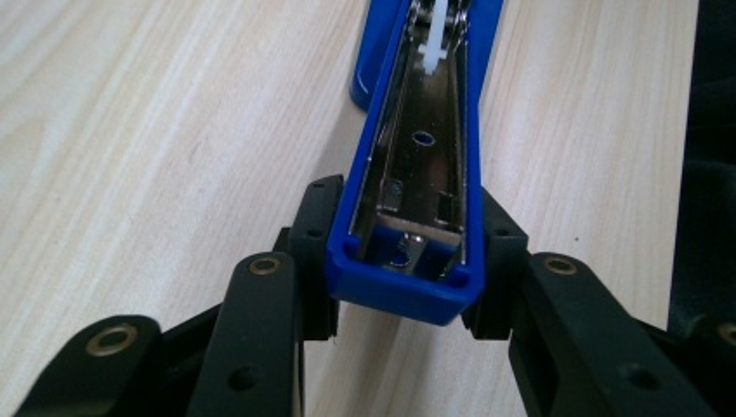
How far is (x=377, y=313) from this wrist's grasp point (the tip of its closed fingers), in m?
0.037

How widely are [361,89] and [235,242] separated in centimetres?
7.2

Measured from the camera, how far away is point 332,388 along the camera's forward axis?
119 mm

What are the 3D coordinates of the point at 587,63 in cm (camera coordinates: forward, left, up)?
(16.2, -9.5, 6.3)

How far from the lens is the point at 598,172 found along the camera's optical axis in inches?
5.79

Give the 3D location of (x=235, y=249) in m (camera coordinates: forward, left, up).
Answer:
(0.130, 0.046, -0.014)

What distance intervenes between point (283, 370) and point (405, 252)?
32 mm

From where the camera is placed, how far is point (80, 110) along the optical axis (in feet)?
0.468

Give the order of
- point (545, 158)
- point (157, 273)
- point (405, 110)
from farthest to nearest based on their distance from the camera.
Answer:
point (545, 158) → point (157, 273) → point (405, 110)

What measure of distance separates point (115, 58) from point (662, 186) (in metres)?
0.224

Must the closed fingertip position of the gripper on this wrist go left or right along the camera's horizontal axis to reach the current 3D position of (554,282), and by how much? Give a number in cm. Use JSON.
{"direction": "right", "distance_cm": 2.3}

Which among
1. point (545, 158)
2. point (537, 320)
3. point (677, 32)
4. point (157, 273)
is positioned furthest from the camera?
point (677, 32)

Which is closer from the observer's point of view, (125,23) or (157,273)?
(157,273)

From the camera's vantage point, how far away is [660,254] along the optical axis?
0.139 metres

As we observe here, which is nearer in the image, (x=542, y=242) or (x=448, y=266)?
(x=448, y=266)

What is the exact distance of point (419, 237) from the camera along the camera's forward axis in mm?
70

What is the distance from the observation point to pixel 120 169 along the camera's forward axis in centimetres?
13.7

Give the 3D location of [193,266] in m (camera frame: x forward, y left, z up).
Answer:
(0.128, 0.059, -0.020)

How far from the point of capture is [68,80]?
146 millimetres

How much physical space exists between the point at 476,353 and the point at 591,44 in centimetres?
14.2

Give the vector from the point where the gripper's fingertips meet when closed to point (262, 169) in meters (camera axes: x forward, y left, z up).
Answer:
(0.028, 0.049, 0.017)

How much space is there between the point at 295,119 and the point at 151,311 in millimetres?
84

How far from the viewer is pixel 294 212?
0.135 metres

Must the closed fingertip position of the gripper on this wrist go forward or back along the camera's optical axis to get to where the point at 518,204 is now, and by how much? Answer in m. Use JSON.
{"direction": "forward", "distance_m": 0.030}

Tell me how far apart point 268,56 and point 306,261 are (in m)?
0.111

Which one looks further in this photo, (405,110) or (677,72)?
(677,72)

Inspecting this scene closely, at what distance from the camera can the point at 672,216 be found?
0.143 metres
